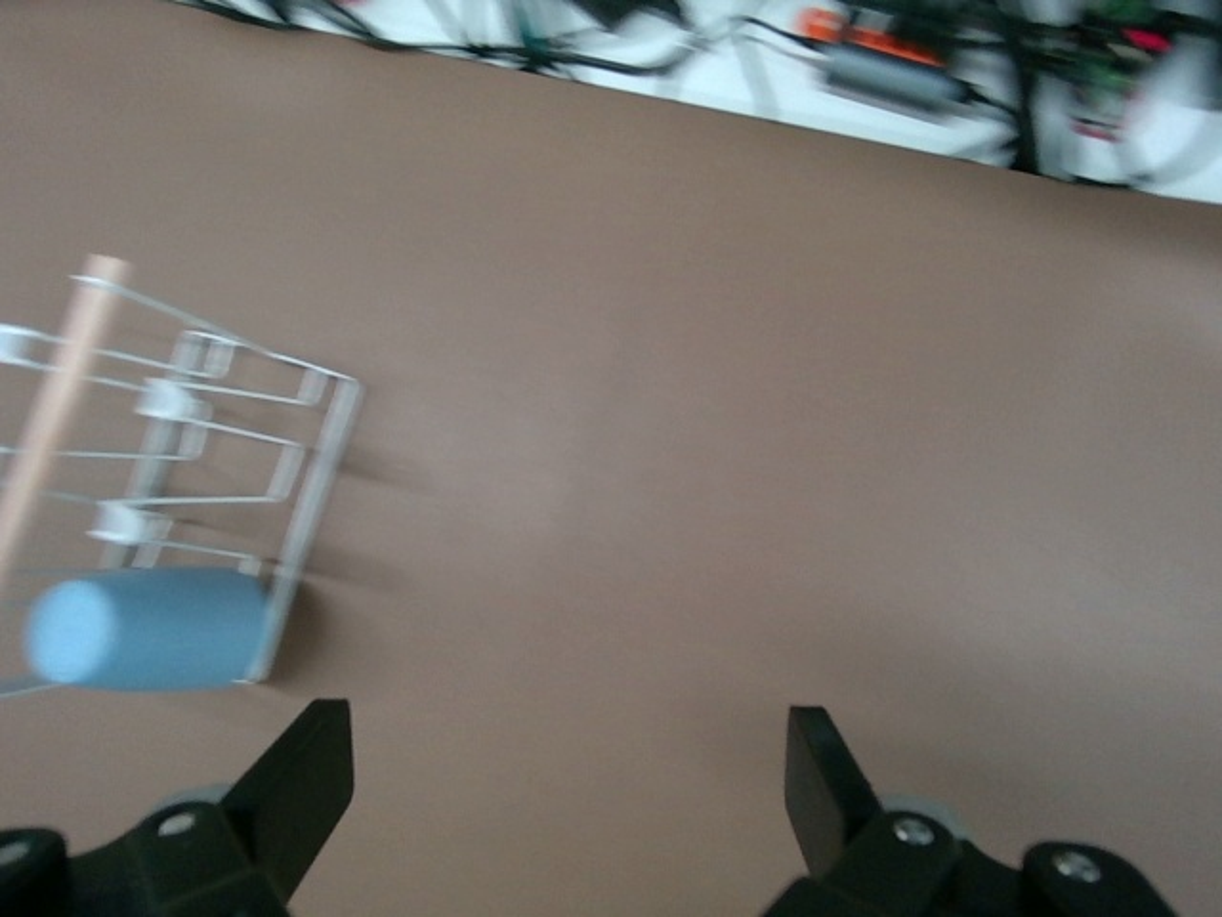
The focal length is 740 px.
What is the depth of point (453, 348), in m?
0.53
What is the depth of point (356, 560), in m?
0.52
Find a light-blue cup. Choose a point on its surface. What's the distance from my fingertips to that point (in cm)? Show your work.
Where the fingertips would meet: at (570, 746), depth ≈ 16.4 cm
Light-blue cup: at (163, 629), depth ≈ 40.0 cm
Forward = object depth − fingertip depth = 40.0 − 16.4 = 23.6 cm
Right of the fingertips ≈ -23.7 cm
Down from the fingertips ≈ 2.6 cm
Total distance = √(forward² + right² + down²) = √(23.6² + (-23.7)² + 2.6²) = 33.5 cm
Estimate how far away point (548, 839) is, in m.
0.49
